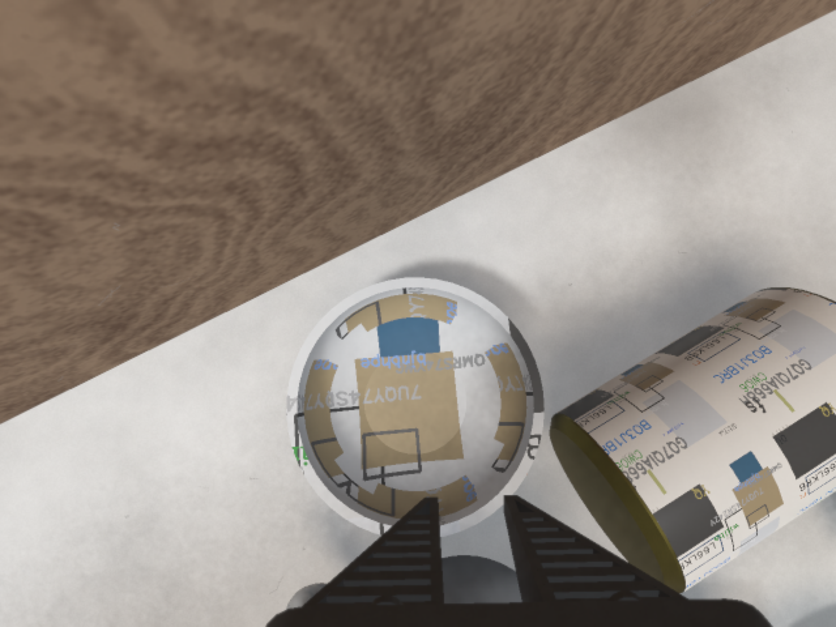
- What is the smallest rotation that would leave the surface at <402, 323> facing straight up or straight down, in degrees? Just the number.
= 39
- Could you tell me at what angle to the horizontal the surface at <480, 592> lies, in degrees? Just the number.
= 88
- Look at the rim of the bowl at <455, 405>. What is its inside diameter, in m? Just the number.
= 0.10
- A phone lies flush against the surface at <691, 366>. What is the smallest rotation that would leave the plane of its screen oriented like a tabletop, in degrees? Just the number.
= 56
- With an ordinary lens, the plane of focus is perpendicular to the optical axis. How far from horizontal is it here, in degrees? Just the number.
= 9
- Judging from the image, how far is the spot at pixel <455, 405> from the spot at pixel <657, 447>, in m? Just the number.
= 0.09
